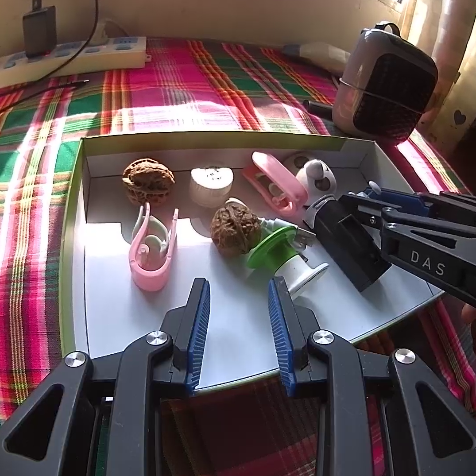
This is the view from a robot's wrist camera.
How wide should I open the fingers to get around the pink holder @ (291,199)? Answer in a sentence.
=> I'd put it at 26 mm.
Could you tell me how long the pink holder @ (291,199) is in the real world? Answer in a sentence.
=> It measures roughly 46 mm.
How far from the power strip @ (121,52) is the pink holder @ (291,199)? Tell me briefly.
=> 279 mm
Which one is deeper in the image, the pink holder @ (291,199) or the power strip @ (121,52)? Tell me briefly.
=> the power strip
